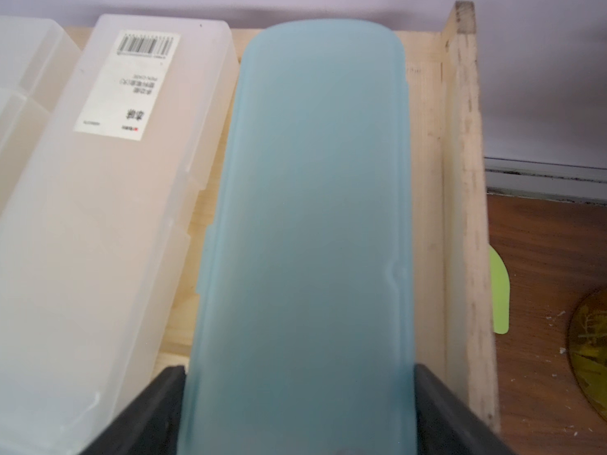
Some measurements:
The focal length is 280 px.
pixel (521, 157) camera distance ... 33.6 cm
the teal case located at (310, 212) z distance from camera ... 10.5 cm
pixel (277, 240) distance from the teal case located at (310, 212) ... 1.6 cm
distance from camera to pixel (277, 240) ... 10.1 cm
camera-nearest of pixel (334, 102) and pixel (421, 97) ... Pixel (334, 102)
straight-line distance pixel (334, 102) to pixel (204, 87) ... 6.4 cm
